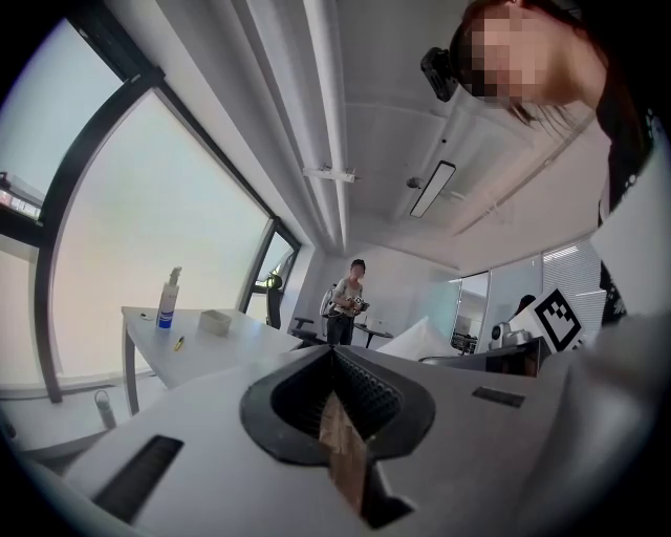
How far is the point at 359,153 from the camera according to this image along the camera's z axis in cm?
216.2

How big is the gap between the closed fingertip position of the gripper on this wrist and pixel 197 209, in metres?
1.309

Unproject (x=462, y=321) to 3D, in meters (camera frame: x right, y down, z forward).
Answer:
(2.973, 1.183, 2.940)

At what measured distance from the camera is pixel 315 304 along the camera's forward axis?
10.869 ft

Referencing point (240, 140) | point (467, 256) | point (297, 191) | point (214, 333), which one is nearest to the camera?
point (214, 333)

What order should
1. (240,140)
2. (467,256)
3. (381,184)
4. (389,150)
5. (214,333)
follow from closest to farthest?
(214,333) → (240,140) → (389,150) → (381,184) → (467,256)

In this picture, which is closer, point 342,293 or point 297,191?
point 297,191

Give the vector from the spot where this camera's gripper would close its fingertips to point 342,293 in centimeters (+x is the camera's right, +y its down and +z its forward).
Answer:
(10.3, 24.3, 189.2)

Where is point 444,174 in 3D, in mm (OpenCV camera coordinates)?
(1279, -1110, 1444)

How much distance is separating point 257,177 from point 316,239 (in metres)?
1.518

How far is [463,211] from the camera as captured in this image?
258.0 centimetres

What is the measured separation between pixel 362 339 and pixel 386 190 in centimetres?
298.4

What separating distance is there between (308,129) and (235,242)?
1.131 m

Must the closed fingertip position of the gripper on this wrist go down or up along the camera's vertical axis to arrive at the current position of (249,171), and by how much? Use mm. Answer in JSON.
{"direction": "up", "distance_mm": 796}

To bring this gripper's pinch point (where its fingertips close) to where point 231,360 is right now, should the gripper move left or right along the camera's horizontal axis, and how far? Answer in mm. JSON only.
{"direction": "left", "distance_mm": 373}

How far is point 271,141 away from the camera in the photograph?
34.65 inches

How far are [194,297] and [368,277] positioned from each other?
2944 mm

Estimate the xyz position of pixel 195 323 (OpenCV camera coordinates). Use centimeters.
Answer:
(-65.0, 25.2, 58.1)

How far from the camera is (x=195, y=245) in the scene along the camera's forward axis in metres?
0.934

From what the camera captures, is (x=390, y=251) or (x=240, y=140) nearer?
(x=240, y=140)

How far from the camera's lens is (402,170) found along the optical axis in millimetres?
2225

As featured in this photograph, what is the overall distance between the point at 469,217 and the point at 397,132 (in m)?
2.378

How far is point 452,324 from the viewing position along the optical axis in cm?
293.9

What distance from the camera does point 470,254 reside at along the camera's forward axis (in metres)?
2.889

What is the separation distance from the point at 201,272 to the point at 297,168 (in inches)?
45.39

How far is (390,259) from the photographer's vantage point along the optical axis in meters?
3.340

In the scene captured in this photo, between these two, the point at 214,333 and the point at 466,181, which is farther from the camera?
the point at 466,181
